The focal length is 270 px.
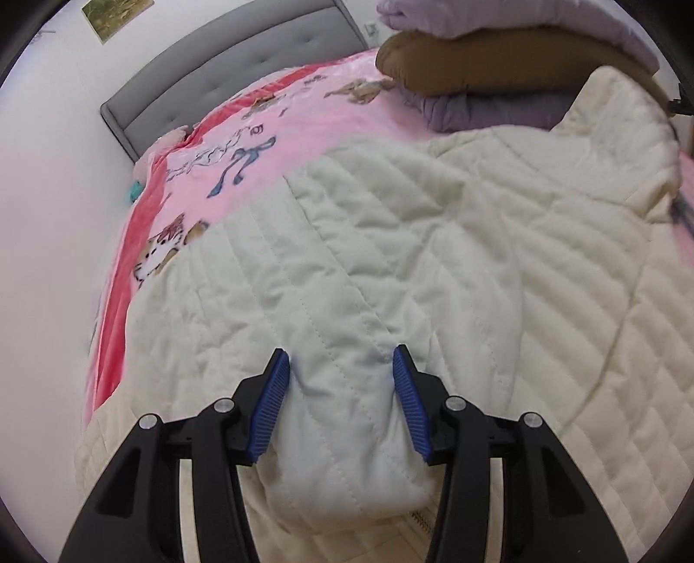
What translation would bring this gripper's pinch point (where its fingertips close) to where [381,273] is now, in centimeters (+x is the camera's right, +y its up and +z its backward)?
(2.0, 4.4, -0.8)

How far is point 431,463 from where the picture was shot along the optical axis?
6.1 cm

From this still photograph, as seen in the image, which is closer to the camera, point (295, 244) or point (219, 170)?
point (295, 244)

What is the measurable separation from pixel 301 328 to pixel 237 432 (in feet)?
0.219

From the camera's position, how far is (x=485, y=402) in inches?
3.75

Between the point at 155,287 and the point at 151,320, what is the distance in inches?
1.21

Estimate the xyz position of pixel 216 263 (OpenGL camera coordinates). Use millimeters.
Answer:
(-88, 19, -169)

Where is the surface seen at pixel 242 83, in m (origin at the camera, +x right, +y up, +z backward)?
(-0.561, 1.138, -1.051)

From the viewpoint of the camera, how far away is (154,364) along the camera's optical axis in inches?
5.68

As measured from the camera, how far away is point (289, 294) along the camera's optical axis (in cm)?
14.0

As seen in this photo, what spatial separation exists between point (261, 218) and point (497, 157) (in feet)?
0.735

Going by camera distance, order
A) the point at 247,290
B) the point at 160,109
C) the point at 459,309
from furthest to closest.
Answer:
the point at 160,109, the point at 247,290, the point at 459,309

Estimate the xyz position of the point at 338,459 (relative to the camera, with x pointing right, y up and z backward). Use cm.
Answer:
(-0.3, -6.9, -9.3)

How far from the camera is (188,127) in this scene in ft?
3.472

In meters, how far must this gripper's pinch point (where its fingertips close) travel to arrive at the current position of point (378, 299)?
0.034

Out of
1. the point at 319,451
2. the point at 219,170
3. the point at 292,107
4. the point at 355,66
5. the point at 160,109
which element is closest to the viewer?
the point at 319,451

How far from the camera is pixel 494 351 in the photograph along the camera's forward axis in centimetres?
10.5

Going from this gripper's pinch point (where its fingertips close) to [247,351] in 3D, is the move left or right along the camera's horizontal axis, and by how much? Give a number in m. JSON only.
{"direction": "left", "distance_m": 0.051}

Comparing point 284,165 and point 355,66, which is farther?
point 355,66

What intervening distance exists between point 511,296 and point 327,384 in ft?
0.331

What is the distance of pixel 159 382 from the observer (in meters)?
0.137

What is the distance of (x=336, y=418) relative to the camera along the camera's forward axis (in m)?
0.102

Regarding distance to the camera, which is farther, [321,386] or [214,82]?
[214,82]

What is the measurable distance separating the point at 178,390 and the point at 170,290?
8.0 centimetres

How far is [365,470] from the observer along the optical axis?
0.089 metres

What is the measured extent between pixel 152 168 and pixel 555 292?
133.3cm

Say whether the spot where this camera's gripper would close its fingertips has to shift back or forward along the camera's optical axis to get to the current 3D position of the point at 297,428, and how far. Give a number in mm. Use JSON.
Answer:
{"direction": "back", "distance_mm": 28}
